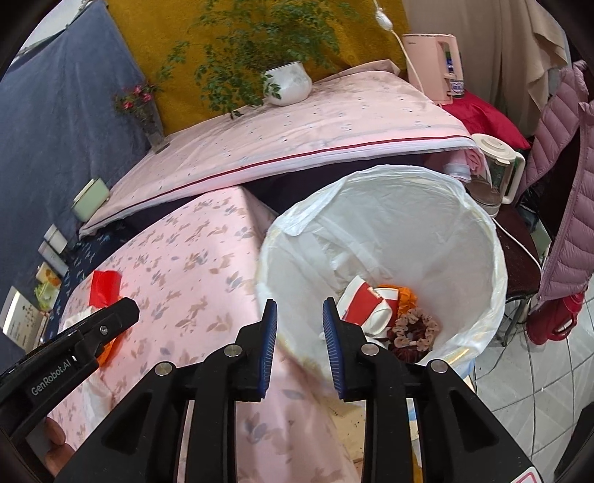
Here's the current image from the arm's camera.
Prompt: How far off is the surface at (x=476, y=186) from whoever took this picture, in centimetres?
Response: 48.2 centimetres

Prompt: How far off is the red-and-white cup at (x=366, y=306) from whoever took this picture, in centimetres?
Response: 34.4 centimetres

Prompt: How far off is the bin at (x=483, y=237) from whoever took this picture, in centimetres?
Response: 17.7 centimetres

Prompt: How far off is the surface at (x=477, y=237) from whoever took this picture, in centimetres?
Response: 18.9 centimetres

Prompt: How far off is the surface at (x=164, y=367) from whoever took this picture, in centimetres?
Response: 6.3 centimetres

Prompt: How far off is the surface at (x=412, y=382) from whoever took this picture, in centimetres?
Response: 6.2 centimetres

